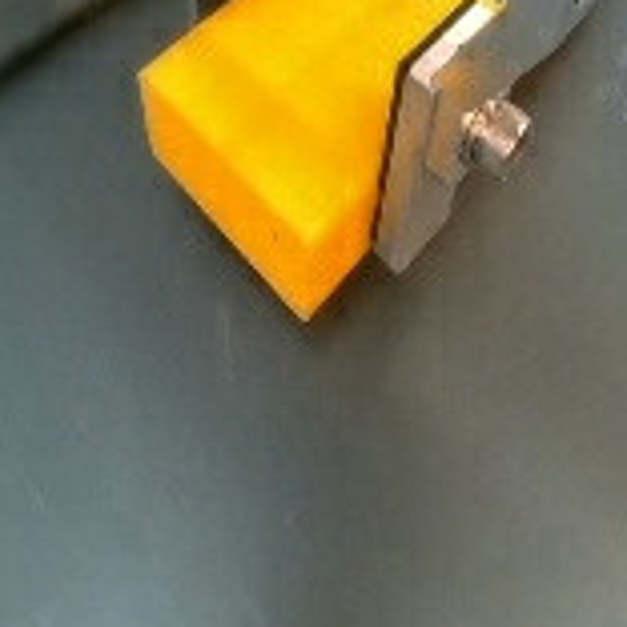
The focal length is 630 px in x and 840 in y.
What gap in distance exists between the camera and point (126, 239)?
0.510 feet

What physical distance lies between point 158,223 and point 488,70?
8.5cm

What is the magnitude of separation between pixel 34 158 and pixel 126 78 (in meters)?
0.033

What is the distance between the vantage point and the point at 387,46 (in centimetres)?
14.9

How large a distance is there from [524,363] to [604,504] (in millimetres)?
27

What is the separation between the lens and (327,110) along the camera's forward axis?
139 millimetres

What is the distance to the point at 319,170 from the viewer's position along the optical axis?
0.431ft

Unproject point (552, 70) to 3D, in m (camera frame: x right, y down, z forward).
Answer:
(0.071, -0.055, 0.190)

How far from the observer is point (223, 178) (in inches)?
5.37

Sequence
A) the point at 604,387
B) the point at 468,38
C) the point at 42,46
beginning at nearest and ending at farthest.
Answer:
the point at 468,38
the point at 604,387
the point at 42,46

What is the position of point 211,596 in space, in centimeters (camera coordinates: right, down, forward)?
(-2.0, 4.0, 12.1)

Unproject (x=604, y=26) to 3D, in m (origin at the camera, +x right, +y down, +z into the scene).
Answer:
(0.091, -0.068, 0.199)

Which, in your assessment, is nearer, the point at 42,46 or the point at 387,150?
the point at 387,150

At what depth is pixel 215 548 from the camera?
0.125 m

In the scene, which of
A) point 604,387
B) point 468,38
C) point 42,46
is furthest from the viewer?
point 42,46

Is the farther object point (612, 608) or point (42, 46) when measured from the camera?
point (42, 46)

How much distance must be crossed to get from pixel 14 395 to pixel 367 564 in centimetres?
8.1

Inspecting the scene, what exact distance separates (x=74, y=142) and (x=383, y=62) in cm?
8.6

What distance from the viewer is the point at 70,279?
149 millimetres

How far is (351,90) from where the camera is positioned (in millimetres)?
142

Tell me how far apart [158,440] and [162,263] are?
0.035 metres

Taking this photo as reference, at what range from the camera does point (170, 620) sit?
0.119m

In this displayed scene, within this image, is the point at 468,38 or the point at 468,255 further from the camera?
the point at 468,255
